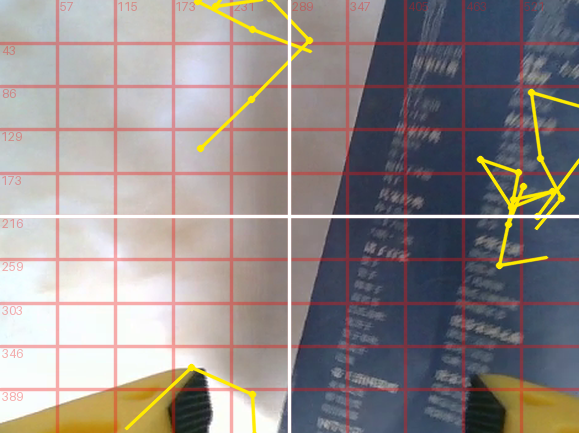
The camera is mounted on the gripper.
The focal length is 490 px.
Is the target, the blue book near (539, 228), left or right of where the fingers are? right
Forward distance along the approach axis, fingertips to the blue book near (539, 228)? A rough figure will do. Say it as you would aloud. three centimetres
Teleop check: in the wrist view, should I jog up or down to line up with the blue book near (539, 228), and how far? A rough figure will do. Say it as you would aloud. up two centimetres
